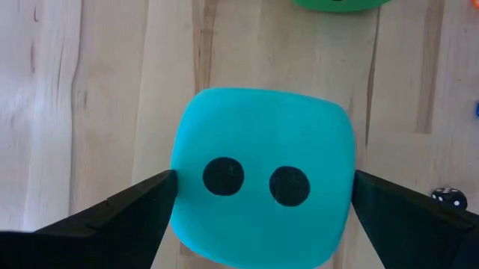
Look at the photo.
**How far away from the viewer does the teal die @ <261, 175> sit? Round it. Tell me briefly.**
I'd estimate 4 inches.

